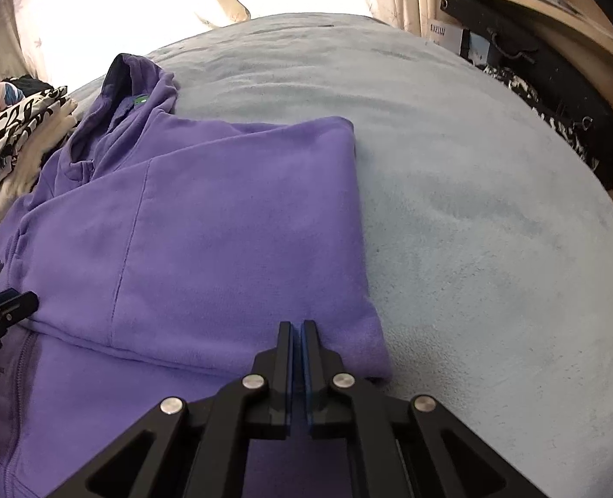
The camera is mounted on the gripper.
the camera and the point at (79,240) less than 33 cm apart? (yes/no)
Yes
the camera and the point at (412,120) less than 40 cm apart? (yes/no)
Yes
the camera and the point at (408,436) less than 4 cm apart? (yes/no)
No
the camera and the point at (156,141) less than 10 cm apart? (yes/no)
No
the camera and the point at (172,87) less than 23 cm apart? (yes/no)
No
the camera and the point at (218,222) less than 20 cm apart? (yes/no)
Yes
